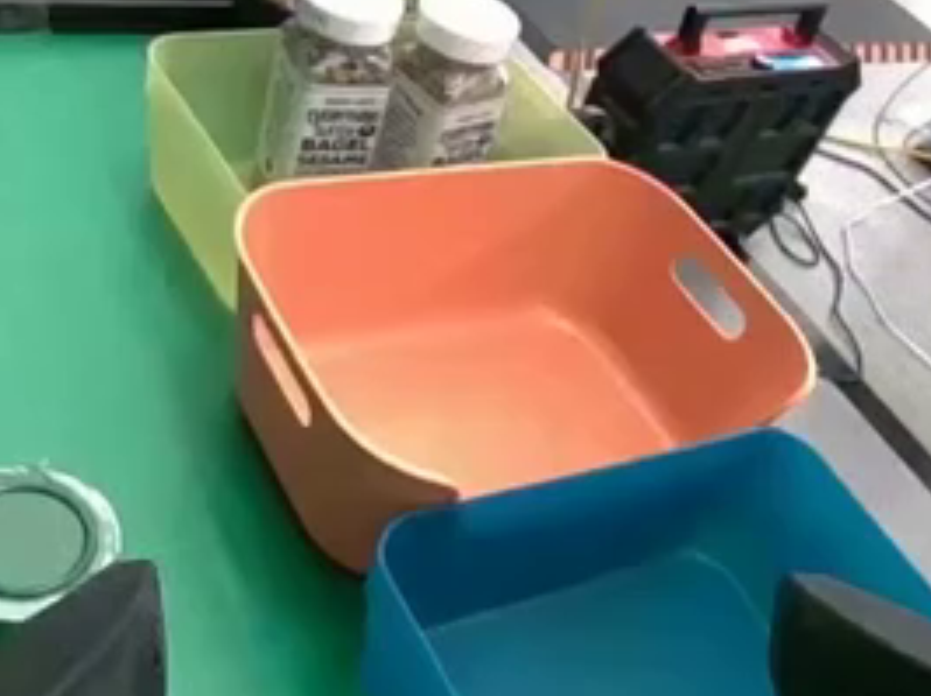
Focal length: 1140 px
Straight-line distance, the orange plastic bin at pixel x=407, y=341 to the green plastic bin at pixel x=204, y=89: 0.150 m.
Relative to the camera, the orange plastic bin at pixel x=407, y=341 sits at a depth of 0.495 m.
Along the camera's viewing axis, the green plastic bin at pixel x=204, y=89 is 0.516 m out.
